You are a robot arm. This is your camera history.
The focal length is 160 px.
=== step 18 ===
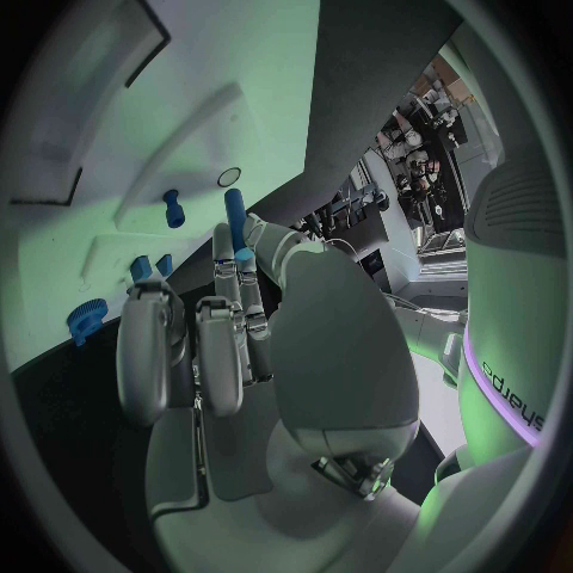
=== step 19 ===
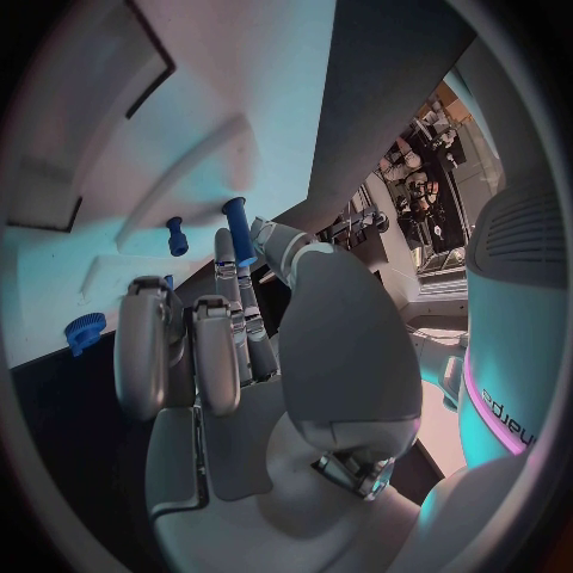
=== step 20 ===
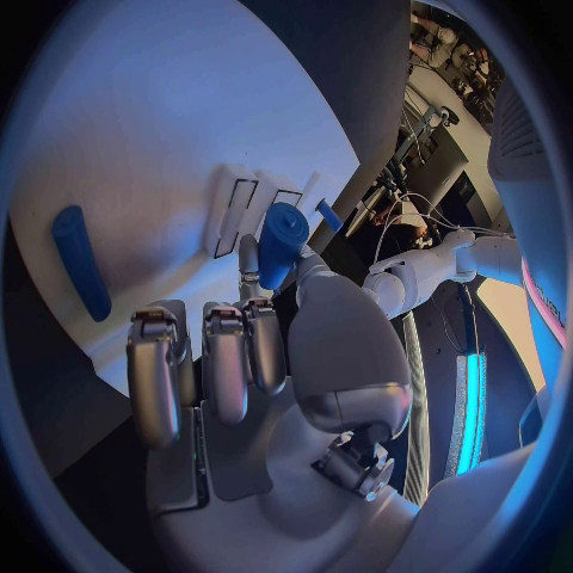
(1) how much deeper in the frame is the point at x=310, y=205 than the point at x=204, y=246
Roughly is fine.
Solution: 0.09 m behind.
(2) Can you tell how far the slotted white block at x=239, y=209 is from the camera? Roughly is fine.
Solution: Looks like 0.10 m.
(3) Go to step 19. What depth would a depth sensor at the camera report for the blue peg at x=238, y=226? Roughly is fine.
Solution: Estimated at 0.12 m.
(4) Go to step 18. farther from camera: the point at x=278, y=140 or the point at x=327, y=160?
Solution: The point at x=327, y=160 sits farther back.
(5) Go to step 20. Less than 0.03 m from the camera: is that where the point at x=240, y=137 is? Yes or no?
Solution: no
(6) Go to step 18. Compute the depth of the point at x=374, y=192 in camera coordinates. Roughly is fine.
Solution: The point at x=374, y=192 sits about 1.24 m away.
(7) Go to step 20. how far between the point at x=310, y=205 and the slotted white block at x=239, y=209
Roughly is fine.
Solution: About 0.13 m apart.
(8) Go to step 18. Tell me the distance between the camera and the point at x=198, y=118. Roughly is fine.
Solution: 0.06 m, roughly.
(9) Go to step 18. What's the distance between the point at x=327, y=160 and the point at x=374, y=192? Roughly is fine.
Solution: About 1.37 m apart.
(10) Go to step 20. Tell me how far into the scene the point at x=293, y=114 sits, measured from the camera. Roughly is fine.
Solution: Somewhere near 0.09 m.
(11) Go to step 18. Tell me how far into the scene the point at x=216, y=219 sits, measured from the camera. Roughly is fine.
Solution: That's 0.18 m.
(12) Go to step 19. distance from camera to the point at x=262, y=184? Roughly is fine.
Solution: Estimated at 0.13 m.
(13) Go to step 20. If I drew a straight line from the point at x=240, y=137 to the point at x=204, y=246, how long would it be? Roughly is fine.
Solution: It comes to 0.07 m.
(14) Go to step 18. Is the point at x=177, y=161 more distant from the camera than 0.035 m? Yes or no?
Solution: yes
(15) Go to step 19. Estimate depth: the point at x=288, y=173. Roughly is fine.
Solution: Maybe 0.14 m.
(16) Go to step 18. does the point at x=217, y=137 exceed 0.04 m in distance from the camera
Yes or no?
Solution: yes
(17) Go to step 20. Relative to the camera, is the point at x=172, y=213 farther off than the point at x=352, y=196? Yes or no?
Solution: no
